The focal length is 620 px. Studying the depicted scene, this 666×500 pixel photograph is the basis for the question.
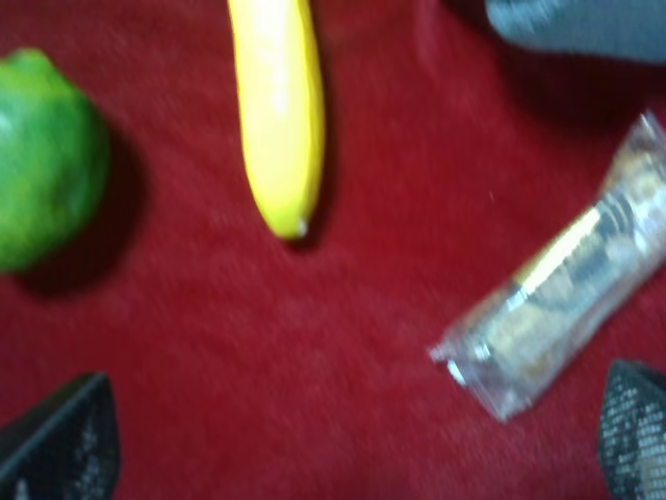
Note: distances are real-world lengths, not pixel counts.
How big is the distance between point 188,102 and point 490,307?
16.1 centimetres

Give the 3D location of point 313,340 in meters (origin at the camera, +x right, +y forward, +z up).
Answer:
(-0.008, 0.294, -0.040)

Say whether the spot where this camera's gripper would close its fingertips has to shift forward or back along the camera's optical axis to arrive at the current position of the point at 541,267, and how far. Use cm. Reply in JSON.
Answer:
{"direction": "forward", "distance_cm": 13.9}

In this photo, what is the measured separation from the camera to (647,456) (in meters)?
0.10

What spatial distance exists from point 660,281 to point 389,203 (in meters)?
0.13

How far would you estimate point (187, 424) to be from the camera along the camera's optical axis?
0.30 metres

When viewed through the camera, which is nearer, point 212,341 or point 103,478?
point 103,478

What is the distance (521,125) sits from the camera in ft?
0.93

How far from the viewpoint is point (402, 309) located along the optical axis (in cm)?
29.2

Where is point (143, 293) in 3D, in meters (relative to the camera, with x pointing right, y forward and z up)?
(-0.087, 0.292, -0.018)

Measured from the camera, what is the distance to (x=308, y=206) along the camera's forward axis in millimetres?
267

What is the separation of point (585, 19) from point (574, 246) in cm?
8.8

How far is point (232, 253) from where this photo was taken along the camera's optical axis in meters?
0.29

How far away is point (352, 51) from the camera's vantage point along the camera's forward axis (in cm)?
28.2

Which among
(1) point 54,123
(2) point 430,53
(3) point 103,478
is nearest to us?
(3) point 103,478

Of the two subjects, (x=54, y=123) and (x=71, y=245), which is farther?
(x=71, y=245)

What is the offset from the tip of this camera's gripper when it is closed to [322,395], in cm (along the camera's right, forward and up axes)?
(-0.9, 17.6, -3.6)

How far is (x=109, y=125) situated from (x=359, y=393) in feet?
0.55

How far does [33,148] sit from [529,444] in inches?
9.74

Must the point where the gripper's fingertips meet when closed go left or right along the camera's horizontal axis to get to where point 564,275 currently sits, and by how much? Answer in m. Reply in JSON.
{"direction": "right", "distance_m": 0.091}

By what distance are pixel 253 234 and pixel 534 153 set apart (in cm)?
13.3

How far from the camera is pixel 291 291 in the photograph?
292 mm

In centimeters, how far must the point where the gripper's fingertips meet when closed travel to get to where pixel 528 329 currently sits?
16.1

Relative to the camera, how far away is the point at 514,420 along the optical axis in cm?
29.6

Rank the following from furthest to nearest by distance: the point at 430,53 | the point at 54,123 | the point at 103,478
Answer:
the point at 430,53, the point at 54,123, the point at 103,478

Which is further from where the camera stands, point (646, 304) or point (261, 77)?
point (646, 304)

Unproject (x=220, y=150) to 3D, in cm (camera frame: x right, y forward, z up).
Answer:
(-5.1, 28.7, 4.7)
